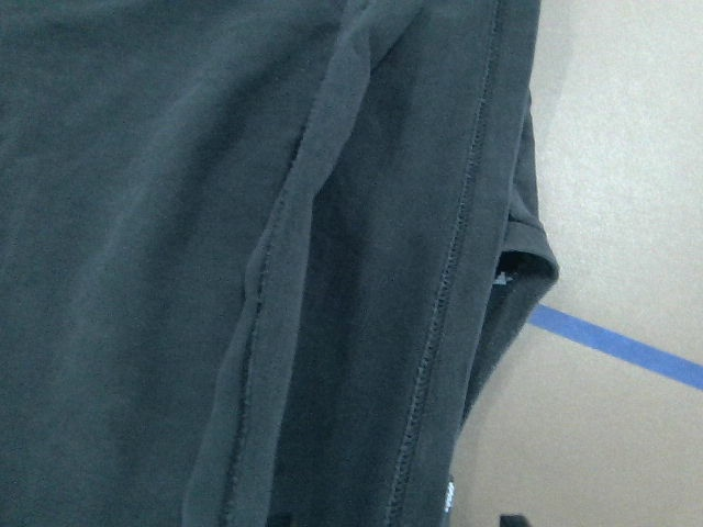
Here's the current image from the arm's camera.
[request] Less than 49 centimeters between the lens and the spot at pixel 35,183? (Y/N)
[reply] Y.
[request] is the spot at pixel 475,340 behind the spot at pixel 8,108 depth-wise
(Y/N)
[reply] N.
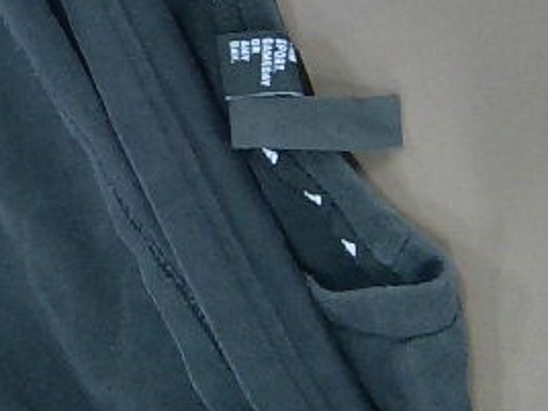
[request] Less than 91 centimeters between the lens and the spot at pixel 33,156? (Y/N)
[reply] Y.
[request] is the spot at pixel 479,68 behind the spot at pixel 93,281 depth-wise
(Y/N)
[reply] N.
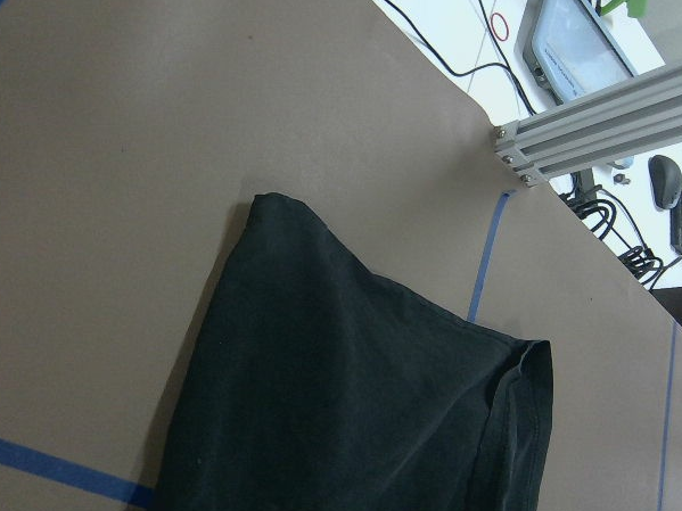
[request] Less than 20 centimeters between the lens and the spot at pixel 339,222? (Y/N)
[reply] N.
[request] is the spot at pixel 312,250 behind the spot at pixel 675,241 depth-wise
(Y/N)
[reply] N.
